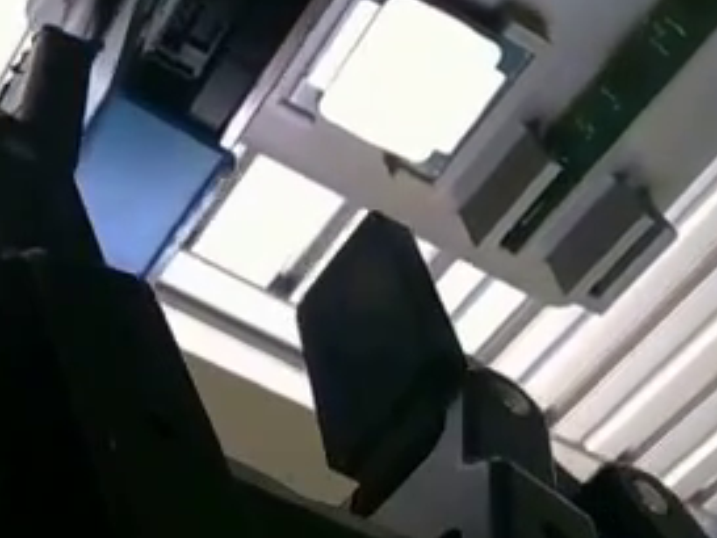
The distance between the lens and the spot at pixel (187, 87) is 14.3 cm.
The distance between the lens and the spot at pixel (98, 221) is 15.0 cm.
The distance between the lens and the spot at pixel (169, 389) is 8.7 cm.
The distance between the lens and the spot at pixel (137, 452) is 7.8 cm.
